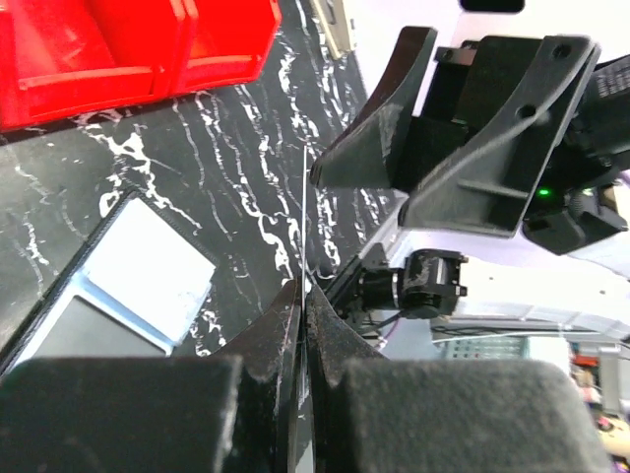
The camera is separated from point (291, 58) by fifty centimetres.
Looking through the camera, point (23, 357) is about twenty-two centimetres away.
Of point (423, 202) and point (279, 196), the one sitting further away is point (279, 196).
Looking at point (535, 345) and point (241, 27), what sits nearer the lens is point (241, 27).
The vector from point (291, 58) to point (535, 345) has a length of seventy-two centimetres.
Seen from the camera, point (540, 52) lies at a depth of nineteen centimetres.
